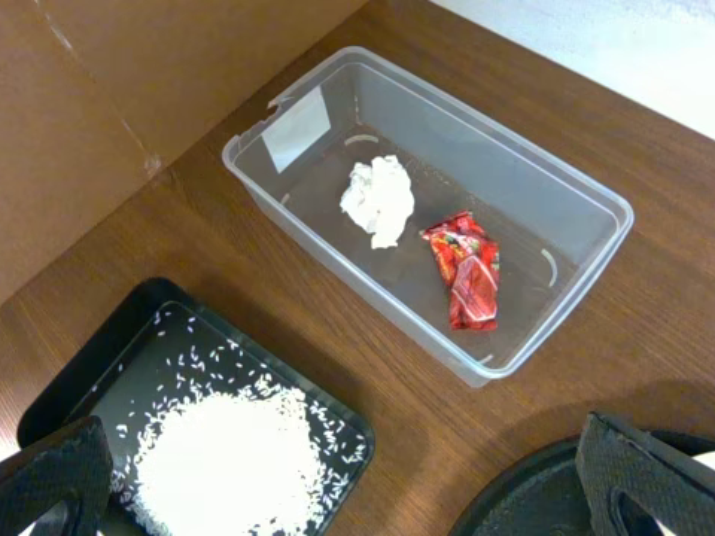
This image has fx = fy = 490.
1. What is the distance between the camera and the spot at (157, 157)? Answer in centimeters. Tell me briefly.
The estimated depth of the spot at (157, 157) from the camera is 54.6 centimeters.
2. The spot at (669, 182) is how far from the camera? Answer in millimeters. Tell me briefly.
The z-distance from the camera to the spot at (669, 182) is 494 millimeters.
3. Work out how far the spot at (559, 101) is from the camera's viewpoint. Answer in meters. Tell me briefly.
The range from the camera to the spot at (559, 101) is 0.554 meters.
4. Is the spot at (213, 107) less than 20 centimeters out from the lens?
no
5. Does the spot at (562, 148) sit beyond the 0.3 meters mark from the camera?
yes
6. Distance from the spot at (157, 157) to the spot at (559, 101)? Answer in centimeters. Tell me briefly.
The real-world distance between the spot at (559, 101) and the spot at (157, 157) is approximately 46.3 centimeters.
